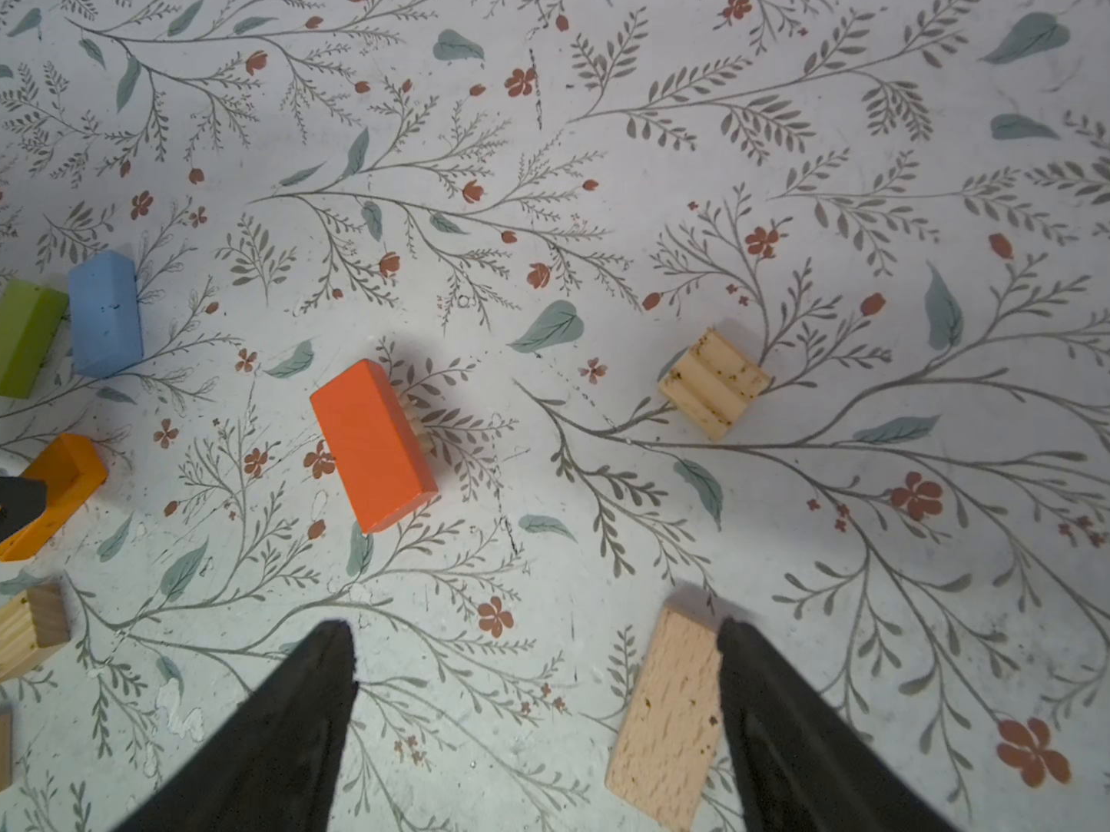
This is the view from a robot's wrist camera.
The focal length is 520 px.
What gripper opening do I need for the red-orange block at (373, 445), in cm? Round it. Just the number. 3
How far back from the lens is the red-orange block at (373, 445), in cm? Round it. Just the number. 20
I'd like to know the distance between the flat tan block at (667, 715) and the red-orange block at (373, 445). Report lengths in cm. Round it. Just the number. 14
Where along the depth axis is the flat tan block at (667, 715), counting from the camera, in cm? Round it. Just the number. 18
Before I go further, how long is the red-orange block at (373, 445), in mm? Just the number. 62
